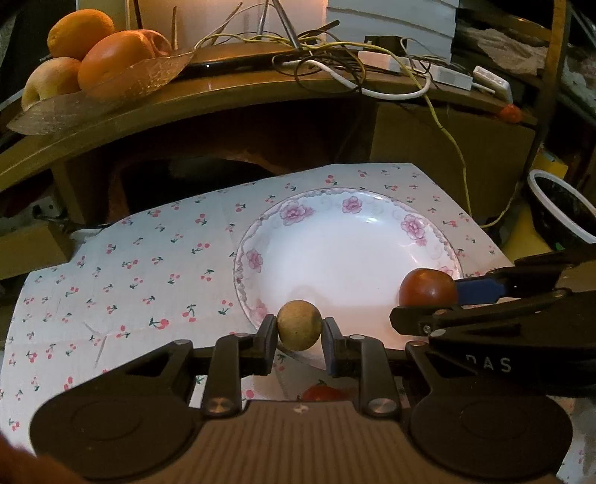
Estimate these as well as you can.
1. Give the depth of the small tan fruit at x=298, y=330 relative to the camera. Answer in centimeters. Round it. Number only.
14
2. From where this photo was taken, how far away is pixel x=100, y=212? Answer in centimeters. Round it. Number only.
30
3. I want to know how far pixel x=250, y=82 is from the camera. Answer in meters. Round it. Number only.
0.25
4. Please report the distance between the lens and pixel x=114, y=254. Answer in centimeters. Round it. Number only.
25
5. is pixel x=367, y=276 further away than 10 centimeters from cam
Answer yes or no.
Yes.
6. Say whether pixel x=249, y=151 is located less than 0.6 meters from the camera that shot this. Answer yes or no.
Yes.
